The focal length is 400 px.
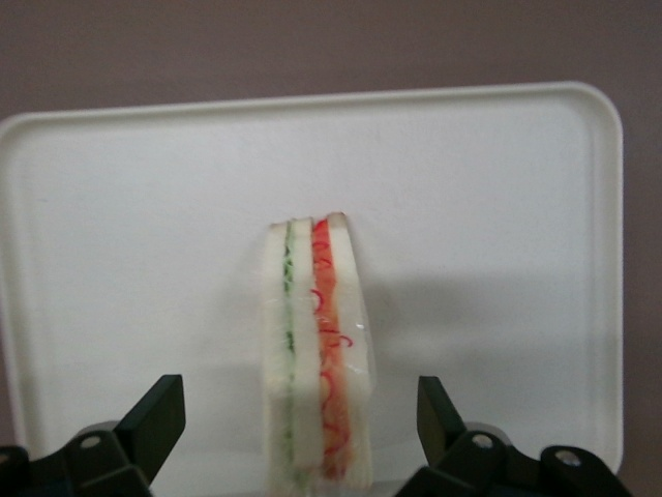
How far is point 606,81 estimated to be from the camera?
24.2cm

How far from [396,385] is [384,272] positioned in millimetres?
72

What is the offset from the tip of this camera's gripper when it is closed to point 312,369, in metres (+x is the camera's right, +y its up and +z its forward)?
(0.003, 0.003, 0.009)

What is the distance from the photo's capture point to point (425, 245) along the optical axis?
246 mm

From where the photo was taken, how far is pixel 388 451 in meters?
0.26

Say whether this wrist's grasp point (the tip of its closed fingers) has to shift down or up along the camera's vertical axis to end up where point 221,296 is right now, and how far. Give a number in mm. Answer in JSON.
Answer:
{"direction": "up", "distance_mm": 26}

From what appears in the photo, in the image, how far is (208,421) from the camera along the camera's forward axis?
252 mm

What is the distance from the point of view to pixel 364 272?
24.6cm

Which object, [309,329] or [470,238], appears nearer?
[309,329]

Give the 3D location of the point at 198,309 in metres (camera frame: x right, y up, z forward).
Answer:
(-0.083, -0.034, 0.246)

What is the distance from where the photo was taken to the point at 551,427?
25.8 cm

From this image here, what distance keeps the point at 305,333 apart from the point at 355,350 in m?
0.02

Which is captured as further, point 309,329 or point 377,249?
point 377,249

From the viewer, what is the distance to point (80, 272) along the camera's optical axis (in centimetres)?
24.1

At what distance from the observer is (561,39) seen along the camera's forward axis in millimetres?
239

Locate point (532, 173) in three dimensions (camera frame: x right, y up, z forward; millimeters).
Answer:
(121, 49, 244)

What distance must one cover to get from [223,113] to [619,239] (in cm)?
25.4

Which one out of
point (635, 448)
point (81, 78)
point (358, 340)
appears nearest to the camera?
point (358, 340)

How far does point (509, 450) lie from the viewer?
103 mm

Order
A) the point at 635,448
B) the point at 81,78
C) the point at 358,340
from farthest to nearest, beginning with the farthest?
the point at 635,448, the point at 81,78, the point at 358,340

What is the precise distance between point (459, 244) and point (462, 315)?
0.04m

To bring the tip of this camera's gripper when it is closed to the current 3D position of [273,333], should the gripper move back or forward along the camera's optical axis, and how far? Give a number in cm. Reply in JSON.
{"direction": "forward", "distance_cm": 2.2}

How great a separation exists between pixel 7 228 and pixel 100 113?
0.09 metres

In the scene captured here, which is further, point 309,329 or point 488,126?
point 488,126

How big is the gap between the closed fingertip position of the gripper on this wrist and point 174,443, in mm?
52

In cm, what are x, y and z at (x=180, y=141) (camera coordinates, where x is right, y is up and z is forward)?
(-9.1, 6.7, 23.7)

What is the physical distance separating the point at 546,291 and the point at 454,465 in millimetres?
189
